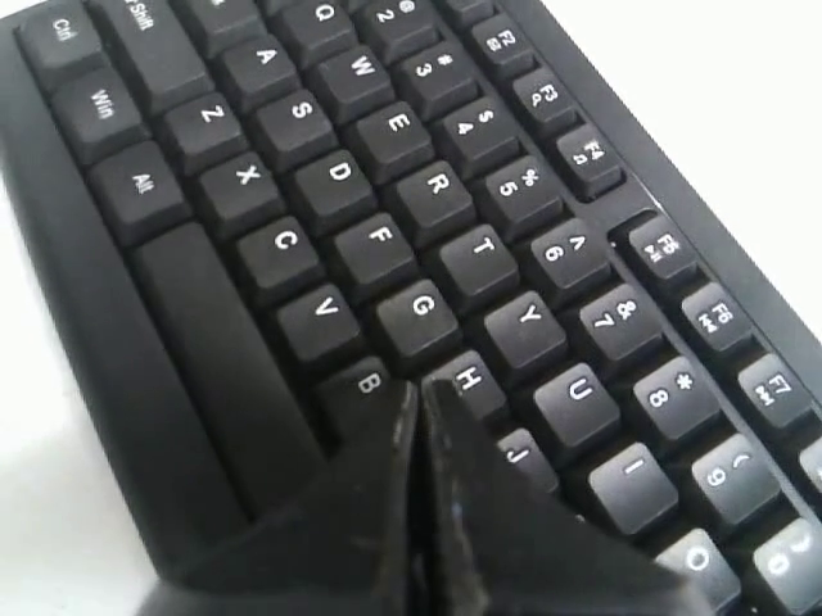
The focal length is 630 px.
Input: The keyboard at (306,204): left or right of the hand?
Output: Left
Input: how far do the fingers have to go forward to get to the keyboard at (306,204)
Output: 4.1cm
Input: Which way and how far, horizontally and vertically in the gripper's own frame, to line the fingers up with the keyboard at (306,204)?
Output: 2.5cm left, then 4.0cm up
